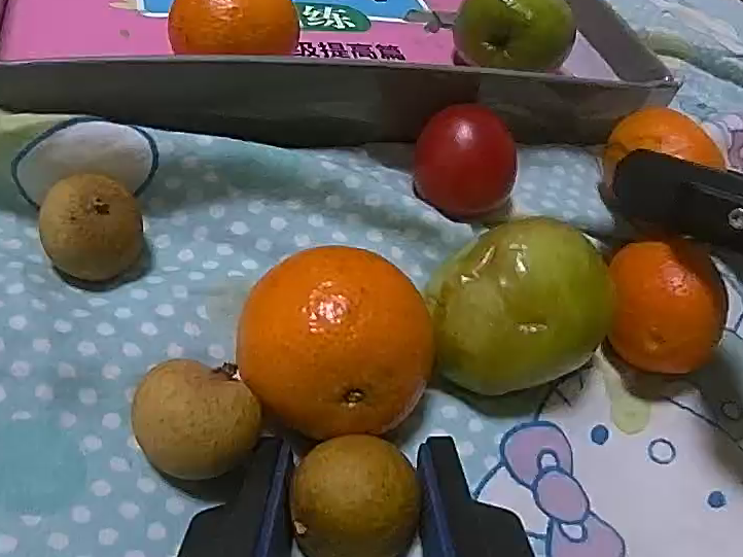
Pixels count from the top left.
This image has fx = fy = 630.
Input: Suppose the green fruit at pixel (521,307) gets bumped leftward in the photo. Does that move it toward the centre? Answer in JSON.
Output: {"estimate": "yes"}
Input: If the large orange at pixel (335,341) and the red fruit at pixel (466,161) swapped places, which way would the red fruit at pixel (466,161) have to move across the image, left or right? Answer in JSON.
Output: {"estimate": "left"}
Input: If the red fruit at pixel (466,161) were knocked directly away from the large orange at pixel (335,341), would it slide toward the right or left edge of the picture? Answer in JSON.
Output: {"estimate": "right"}
